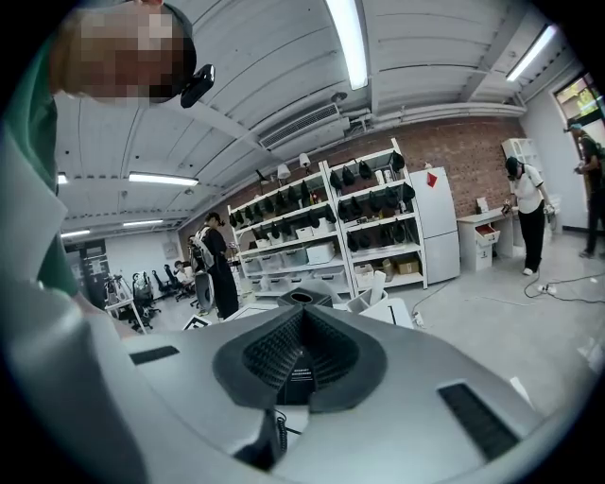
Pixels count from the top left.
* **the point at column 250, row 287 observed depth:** 8 ft
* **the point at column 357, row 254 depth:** 6 ft
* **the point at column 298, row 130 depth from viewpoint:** 6 ft
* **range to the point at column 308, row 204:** 7 ft
